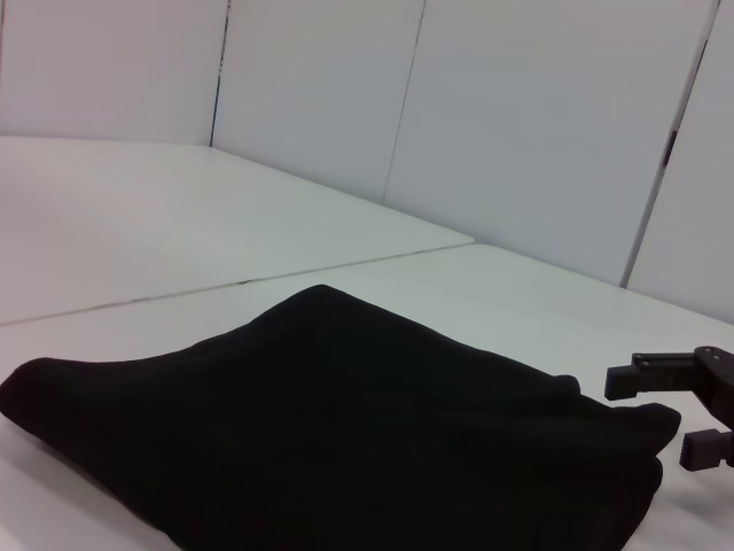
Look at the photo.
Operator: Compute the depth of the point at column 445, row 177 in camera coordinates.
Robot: 1013 millimeters
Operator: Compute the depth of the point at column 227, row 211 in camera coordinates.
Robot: 835 millimeters
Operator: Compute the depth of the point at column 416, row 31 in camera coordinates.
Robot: 1002 millimeters
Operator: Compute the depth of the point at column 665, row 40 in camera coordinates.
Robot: 819 millimeters
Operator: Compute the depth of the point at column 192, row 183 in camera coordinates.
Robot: 945 millimeters
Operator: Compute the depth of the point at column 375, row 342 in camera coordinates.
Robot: 480 millimeters
